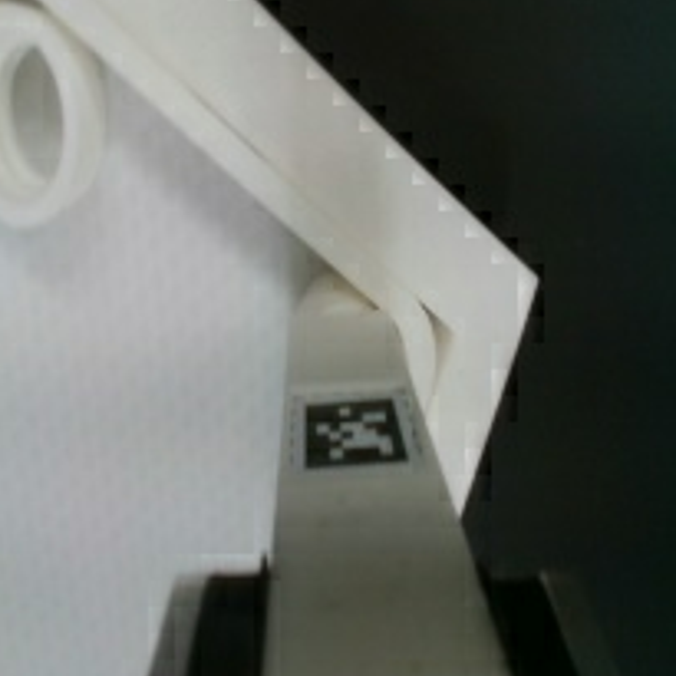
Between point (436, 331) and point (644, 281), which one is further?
point (644, 281)

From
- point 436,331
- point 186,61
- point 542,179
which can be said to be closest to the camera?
point 186,61

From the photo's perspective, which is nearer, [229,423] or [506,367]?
[506,367]

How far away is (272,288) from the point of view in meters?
0.184

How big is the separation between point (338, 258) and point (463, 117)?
0.191ft

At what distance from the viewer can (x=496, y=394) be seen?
168 mm

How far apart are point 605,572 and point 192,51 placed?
0.633 feet

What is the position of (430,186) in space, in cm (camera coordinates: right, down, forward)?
(2.8, -2.6, 15.7)

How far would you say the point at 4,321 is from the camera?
0.178 m

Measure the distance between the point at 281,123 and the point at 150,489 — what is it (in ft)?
0.308

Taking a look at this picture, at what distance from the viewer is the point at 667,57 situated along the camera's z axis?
0.186 m

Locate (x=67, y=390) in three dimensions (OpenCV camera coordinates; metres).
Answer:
(-0.095, 0.010, 0.184)

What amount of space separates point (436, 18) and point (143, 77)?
95mm

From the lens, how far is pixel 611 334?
0.199 m

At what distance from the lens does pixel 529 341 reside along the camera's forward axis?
0.645ft

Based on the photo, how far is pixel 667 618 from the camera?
0.727 feet

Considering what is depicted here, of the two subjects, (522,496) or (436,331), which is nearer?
(436,331)

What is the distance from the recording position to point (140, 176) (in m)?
0.175

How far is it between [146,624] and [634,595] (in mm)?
197

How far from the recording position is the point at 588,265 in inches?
7.65

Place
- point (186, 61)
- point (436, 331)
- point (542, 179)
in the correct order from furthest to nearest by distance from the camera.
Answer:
point (542, 179), point (436, 331), point (186, 61)

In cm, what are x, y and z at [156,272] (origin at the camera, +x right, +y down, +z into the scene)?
(-6.3, -1.3, 18.0)

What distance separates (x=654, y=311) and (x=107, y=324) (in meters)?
0.202
